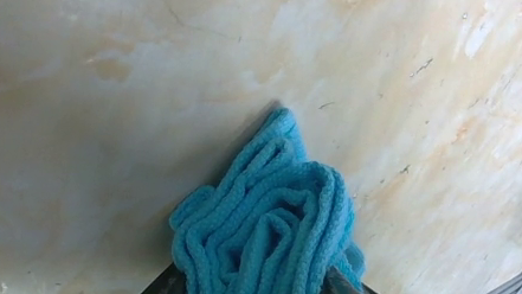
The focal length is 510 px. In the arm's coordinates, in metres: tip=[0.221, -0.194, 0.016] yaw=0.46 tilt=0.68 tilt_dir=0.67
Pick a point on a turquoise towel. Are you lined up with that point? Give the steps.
Turquoise towel: pixel (261, 261)
Going straight down, the gripper lands at: (223, 243)
Offset right in the picture ≈ -0.005 m (as if seen from straight overhead; perspective puts the point's pixel right of the landing spot)
Offset up in the picture ≈ 0.017 m (as if seen from straight overhead; perspective puts the point's pixel below the landing spot)
Picture right, in the arm's axes = (cos(yaw), sin(yaw)) = (cos(0.46), sin(0.46)) = (0.896, 0.444)
Picture up, in the arm's axes = (-sin(yaw), cos(yaw)) = (-0.444, 0.896)
Move = offset right · picture right + offset up · picture up = -0.005 · (0.896, 0.444) + 0.017 · (-0.444, 0.896) = (-0.012, 0.013) m
Goal = tip + move = (0.221, -0.194) + (-0.012, 0.013) = (0.209, -0.181) m
Length of the move = √((-0.012)² + 0.013²) = 0.018 m
Lined up (within 0.02 m)? 0.018 < 0.02, so yes
